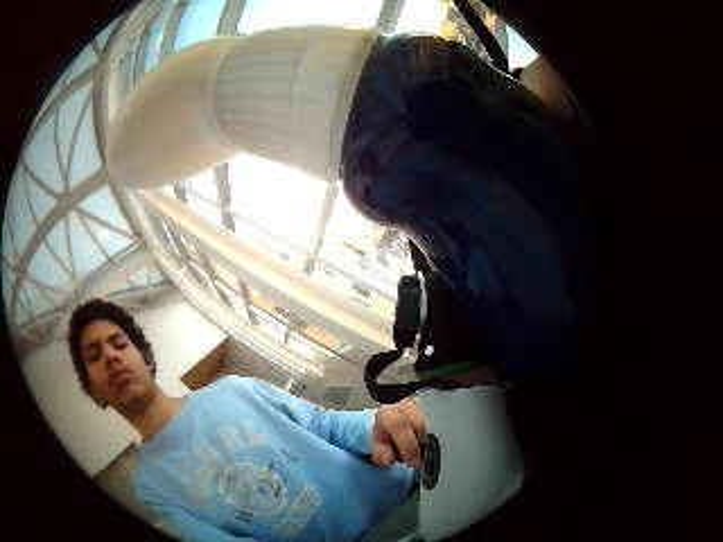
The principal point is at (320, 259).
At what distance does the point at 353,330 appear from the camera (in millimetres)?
1246
